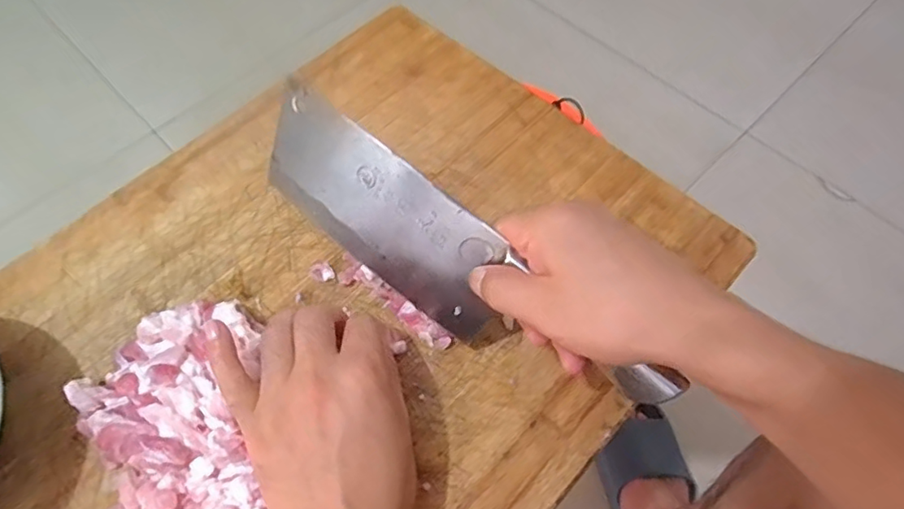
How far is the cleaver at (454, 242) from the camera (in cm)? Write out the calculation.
Edges: (280, 111), (656, 405)
Physical size ~ 29.8 cm
Size in the image = sqrt((656 - 280)**2 + (405 - 111)**2) = 477 px
Focal length ~ 560 px
Depth = focal length * physical size / size in the image = 560 * 29.8 / 477 = 35.0 cm
